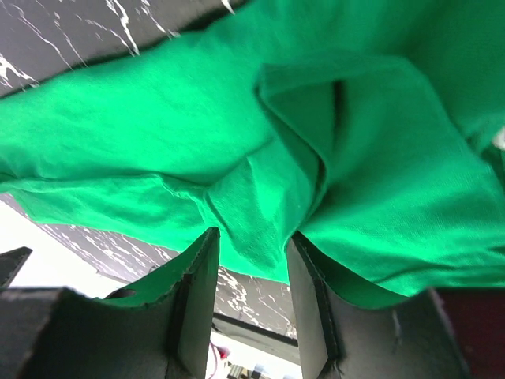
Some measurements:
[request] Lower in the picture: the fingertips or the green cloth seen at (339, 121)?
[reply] The fingertips.
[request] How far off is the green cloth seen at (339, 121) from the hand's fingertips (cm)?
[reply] 6.5 cm.
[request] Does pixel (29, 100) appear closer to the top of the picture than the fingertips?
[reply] Yes.
